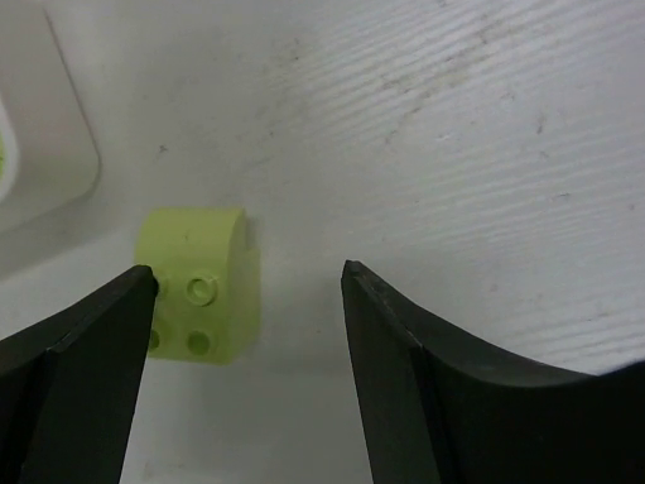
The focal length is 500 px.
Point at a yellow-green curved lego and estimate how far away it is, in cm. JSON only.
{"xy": [200, 255], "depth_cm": 14.5}
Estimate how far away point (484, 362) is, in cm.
7.6
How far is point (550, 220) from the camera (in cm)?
16.1
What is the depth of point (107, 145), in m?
0.199
